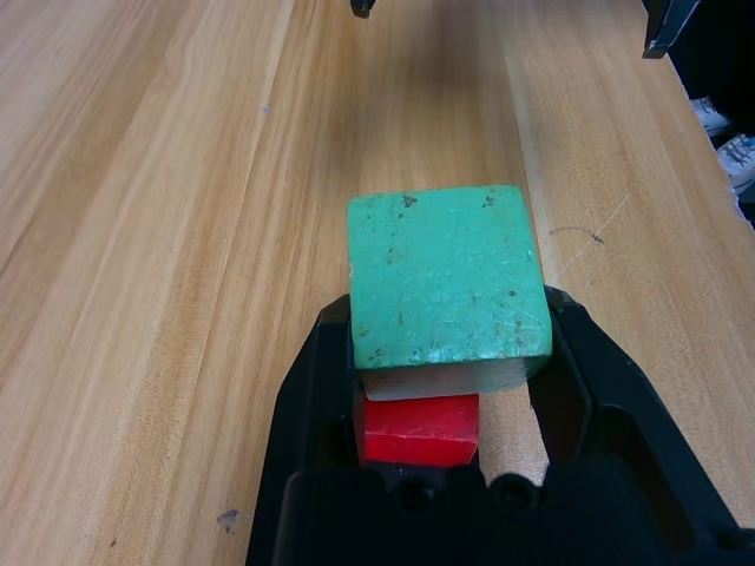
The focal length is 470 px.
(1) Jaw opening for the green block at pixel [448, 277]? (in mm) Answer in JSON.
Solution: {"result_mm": 39}
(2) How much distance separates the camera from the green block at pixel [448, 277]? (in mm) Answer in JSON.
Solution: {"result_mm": 96}
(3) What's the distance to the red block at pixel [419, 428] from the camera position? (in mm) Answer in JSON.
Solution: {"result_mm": 126}
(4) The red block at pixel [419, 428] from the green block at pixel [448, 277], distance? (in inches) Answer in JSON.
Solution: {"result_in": 2.0}
